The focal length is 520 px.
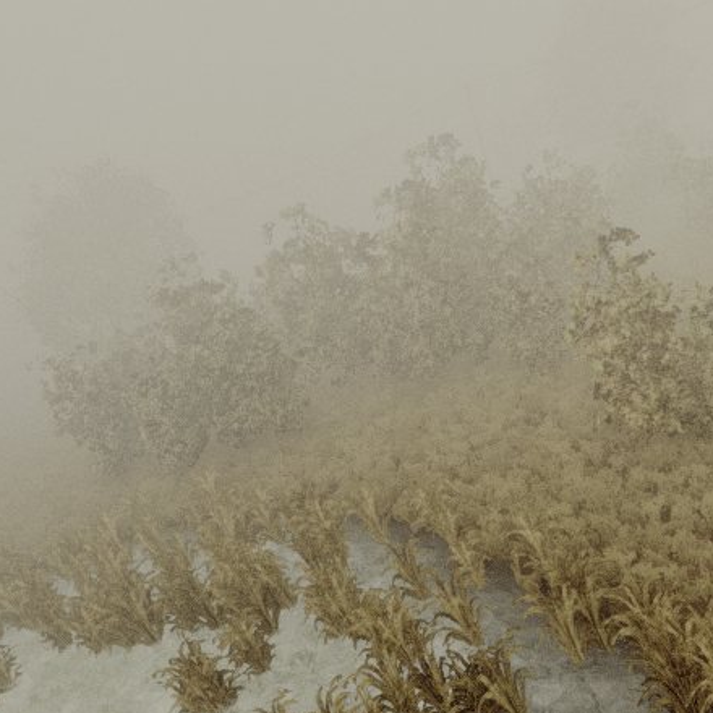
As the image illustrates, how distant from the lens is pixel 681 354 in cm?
944

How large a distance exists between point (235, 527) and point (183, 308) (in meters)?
9.91

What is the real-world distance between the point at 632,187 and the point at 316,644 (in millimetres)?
28049

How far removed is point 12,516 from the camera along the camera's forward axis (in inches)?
845

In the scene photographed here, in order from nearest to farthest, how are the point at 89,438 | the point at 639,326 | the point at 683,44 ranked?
1. the point at 639,326
2. the point at 89,438
3. the point at 683,44

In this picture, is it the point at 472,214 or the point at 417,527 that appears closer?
the point at 417,527

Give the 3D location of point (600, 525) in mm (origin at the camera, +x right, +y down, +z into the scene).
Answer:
(4249, 2935, 8558)

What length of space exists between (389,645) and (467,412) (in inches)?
320

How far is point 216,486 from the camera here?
15431 millimetres

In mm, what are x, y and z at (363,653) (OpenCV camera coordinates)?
(174, 5223, 9083)

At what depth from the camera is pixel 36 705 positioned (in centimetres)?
1178

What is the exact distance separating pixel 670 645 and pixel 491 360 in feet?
40.6

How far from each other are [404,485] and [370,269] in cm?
823

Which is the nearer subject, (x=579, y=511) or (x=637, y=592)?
(x=637, y=592)

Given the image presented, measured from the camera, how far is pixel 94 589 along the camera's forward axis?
42.0 ft

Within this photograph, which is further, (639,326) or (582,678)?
(639,326)

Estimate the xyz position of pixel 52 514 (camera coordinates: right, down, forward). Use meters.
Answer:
(-10.84, 5.73, 19.96)

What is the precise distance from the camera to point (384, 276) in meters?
17.1

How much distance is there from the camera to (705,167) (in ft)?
66.5

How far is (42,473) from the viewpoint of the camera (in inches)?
1011

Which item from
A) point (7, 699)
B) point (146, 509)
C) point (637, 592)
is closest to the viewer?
point (637, 592)

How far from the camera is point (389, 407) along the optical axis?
17469mm
